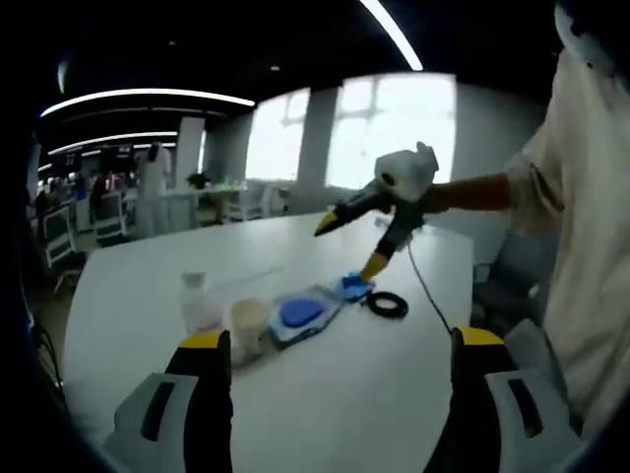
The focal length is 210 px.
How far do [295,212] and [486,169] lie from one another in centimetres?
289.7

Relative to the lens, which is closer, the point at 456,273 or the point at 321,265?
the point at 321,265

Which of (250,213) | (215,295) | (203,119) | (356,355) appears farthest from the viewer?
(203,119)

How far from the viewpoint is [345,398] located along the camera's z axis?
253mm

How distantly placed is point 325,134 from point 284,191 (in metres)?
1.085

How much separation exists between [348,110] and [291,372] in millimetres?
3162

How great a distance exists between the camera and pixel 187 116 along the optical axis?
3.648 m

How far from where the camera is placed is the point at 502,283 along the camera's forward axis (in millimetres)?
1236

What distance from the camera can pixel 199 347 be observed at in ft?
0.236

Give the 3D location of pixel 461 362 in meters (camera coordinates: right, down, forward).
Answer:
(0.055, 0.052, 0.068)

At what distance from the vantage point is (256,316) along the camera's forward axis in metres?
0.303

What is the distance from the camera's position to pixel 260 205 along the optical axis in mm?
3064

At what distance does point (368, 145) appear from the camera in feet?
8.389

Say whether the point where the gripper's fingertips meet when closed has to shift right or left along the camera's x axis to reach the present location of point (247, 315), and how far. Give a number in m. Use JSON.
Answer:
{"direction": "left", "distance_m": 0.136}

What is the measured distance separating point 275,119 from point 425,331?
423.8 centimetres

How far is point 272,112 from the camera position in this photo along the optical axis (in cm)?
347.2

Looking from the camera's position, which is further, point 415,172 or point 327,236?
point 327,236

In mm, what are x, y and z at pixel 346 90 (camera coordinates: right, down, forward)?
(171, -2319, 2552)

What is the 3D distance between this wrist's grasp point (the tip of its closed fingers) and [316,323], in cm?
31.2

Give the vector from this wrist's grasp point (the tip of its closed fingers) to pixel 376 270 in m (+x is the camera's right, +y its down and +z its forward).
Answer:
(0.058, -0.015, 0.148)

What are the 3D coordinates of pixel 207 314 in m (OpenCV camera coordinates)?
(-0.166, 0.093, 0.224)

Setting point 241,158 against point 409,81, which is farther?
point 241,158

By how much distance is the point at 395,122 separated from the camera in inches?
90.02

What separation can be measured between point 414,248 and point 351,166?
203.4cm

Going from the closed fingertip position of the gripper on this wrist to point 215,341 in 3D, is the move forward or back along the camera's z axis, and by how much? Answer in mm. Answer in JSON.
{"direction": "back", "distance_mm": 44}

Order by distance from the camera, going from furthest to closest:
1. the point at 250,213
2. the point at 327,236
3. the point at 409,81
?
the point at 250,213
the point at 409,81
the point at 327,236

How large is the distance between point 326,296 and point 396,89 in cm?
286.4
